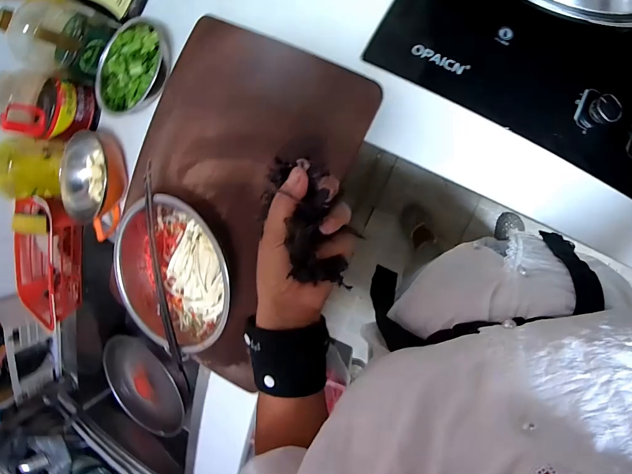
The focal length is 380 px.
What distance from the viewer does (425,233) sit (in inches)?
46.91

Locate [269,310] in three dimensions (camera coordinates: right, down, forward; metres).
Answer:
(-0.038, 0.056, 0.291)

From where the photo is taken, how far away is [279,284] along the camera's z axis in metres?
0.28

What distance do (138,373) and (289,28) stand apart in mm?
876

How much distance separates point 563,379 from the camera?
16.2 cm

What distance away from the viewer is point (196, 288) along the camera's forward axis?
487 mm

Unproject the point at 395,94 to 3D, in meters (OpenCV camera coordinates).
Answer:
(0.097, -0.184, 0.461)

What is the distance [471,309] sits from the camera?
0.941 ft

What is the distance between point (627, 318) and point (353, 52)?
0.45m

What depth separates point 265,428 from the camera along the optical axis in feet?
1.03

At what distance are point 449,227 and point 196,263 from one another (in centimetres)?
90.6

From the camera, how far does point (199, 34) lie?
52.4 cm

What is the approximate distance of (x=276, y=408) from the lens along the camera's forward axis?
0.30 metres

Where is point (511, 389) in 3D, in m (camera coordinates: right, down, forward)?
(0.097, 0.085, 0.172)

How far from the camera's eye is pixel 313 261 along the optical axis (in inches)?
10.97
